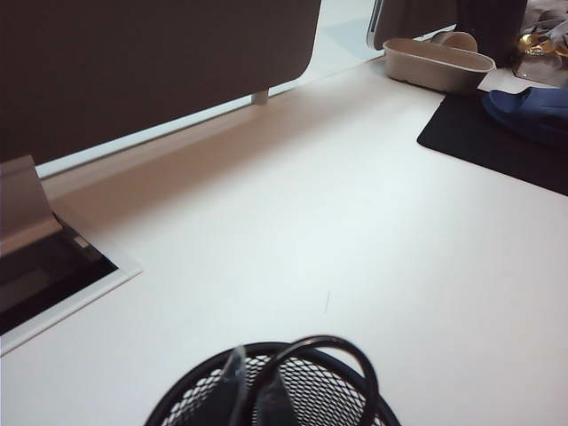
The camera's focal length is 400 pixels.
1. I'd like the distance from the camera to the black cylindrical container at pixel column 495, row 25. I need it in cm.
Seen from the camera, the black cylindrical container at pixel column 495, row 25 lies at a depth of 81.3cm.
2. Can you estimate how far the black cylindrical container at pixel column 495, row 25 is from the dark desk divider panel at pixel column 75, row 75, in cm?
The dark desk divider panel at pixel column 75, row 75 and the black cylindrical container at pixel column 495, row 25 sit about 80.3cm from each other.
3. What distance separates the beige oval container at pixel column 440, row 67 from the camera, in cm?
The z-distance from the camera to the beige oval container at pixel column 440, row 67 is 65.6cm.
